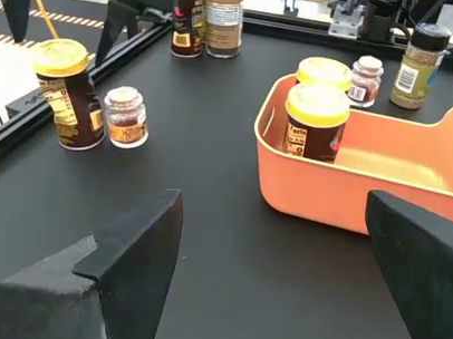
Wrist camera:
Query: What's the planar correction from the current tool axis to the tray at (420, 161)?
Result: Right: 7.2 inches and down: 3.5 inches.
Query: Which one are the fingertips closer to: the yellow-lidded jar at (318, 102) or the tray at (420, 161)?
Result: The yellow-lidded jar.
